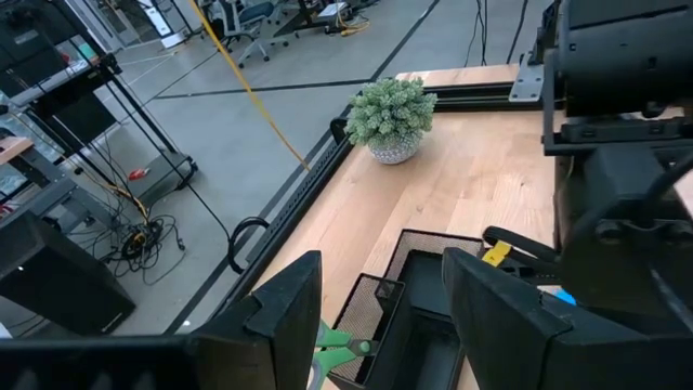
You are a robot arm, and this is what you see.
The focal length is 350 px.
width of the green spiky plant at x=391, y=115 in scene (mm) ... 137
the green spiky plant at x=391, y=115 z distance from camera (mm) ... 569
